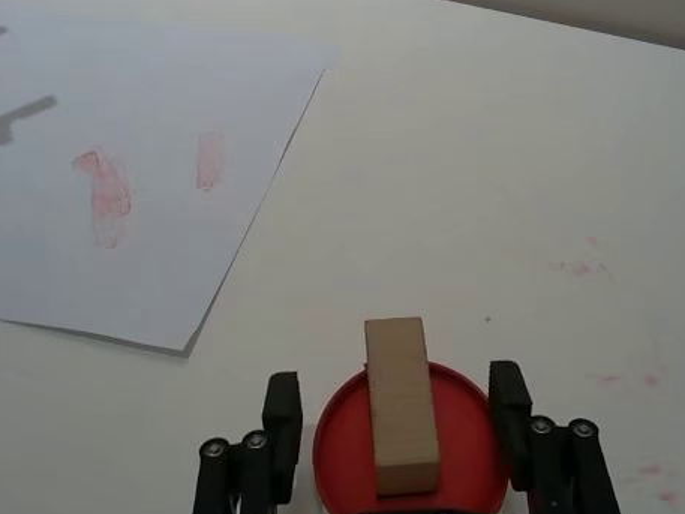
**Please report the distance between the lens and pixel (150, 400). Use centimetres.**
about 22.6 centimetres

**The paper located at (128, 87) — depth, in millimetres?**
about 324 millimetres

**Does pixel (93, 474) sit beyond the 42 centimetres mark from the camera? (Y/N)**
N

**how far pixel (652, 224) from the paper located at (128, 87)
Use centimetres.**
about 27.8 centimetres

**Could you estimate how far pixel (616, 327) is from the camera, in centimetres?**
about 23.6 centimetres

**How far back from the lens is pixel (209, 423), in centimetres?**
about 22.0 centimetres

